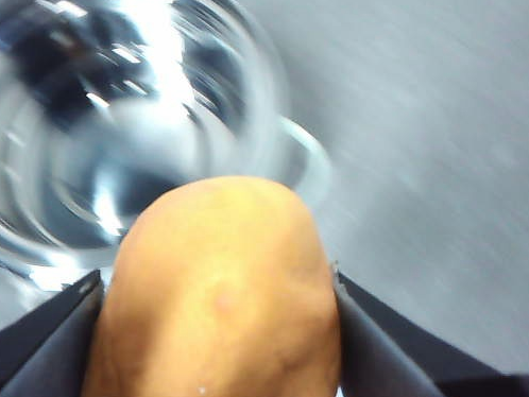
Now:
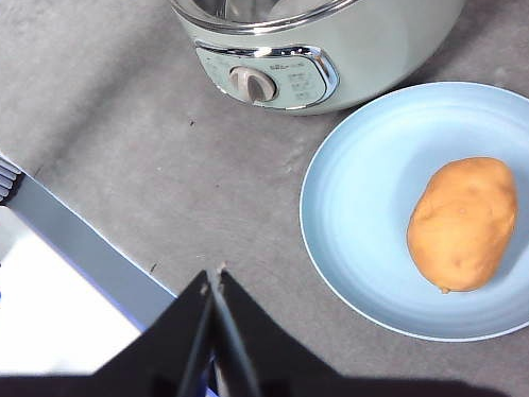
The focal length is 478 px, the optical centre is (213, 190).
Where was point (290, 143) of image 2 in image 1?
hidden
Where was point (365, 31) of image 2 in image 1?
hidden
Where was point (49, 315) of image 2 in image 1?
out of view
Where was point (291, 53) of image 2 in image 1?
hidden
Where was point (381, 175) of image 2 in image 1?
hidden
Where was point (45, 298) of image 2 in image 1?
out of view
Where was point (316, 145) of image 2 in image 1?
hidden
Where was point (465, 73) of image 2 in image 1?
hidden
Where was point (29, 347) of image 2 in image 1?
out of view
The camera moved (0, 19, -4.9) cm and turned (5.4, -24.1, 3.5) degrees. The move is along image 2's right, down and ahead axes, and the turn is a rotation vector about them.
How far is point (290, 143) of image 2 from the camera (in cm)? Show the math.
In image 1: hidden, so can't triangulate
Estimated depth ≈ 45.1 cm
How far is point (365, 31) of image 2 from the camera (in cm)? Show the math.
In image 1: hidden, so can't triangulate
Estimated depth ≈ 33.9 cm
